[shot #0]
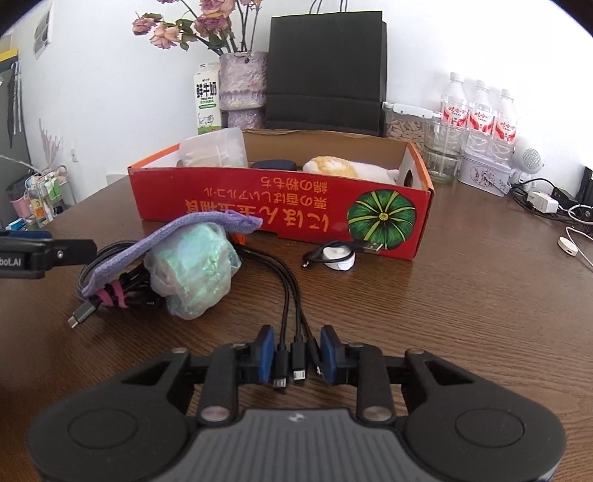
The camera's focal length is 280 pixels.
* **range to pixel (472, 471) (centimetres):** 3.3
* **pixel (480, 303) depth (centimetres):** 20.0
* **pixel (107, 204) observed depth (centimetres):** 37.1
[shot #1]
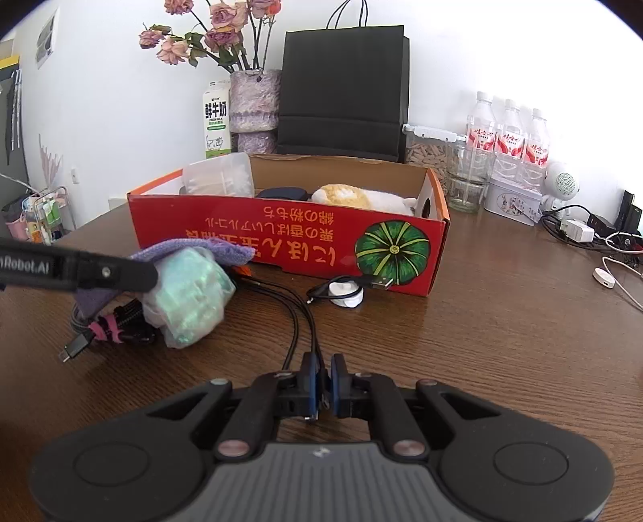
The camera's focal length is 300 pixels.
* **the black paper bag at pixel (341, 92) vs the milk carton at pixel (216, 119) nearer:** black paper bag
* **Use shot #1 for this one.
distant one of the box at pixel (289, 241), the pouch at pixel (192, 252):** box
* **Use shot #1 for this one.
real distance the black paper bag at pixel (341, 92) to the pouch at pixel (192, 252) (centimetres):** 48.1
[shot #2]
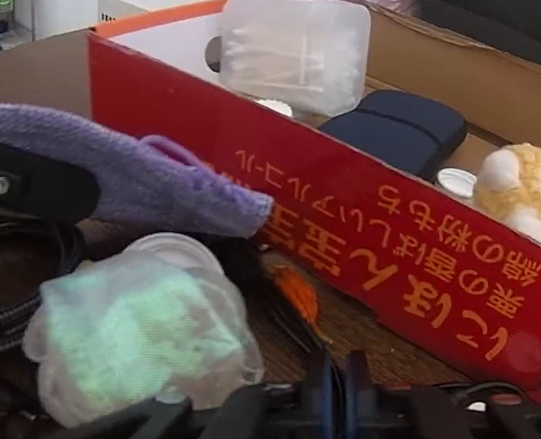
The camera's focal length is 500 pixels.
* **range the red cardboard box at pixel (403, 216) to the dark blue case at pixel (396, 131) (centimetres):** 12.1
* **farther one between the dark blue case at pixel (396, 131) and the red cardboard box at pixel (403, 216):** dark blue case
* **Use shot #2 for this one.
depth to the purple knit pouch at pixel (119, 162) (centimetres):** 15.4
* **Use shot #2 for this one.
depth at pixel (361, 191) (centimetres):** 16.9
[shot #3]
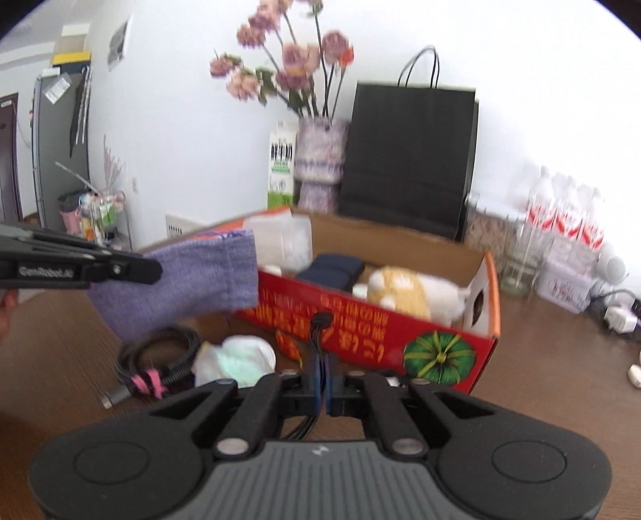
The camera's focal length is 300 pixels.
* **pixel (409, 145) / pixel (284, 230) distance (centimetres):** 32.1
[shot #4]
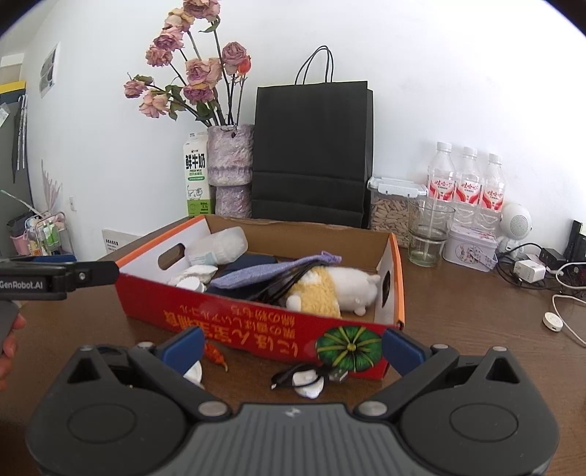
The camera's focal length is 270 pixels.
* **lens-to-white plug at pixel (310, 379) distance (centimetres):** 22.7
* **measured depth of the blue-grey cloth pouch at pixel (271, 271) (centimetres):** 28.0
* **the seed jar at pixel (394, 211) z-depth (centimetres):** 50.4
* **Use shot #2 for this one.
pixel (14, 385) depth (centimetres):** 15.2
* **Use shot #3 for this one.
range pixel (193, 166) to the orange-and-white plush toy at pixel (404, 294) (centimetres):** 107.4
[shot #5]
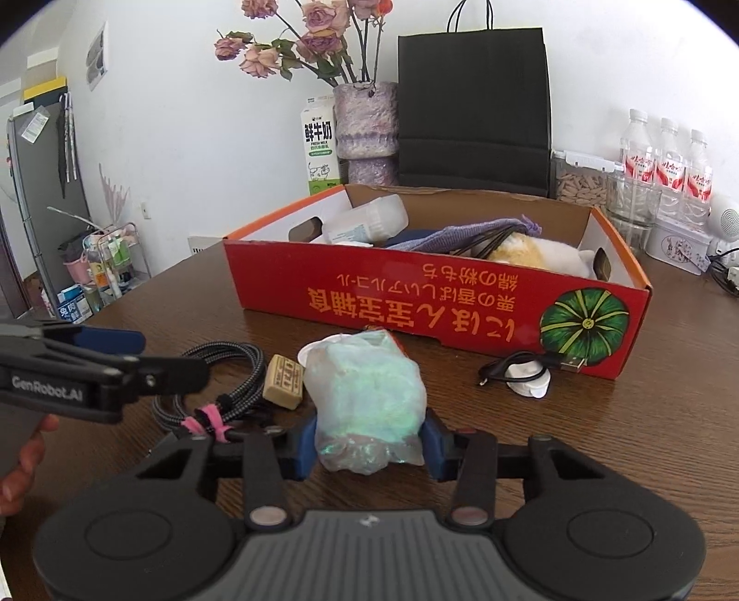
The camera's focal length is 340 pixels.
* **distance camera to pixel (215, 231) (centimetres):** 110.4
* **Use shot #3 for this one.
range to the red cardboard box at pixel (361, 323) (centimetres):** 24.2
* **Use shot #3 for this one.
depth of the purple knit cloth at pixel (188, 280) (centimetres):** 22.2
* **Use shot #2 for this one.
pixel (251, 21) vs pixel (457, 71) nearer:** pixel (251, 21)
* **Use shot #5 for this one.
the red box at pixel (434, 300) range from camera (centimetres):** 22.2
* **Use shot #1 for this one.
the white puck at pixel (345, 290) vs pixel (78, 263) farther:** white puck at pixel (345, 290)
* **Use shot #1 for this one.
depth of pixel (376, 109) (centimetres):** 47.2
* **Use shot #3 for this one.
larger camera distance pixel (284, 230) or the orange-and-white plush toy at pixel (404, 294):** pixel (284, 230)
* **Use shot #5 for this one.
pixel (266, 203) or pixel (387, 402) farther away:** pixel (266, 203)
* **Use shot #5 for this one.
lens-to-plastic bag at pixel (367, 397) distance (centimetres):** 11.8
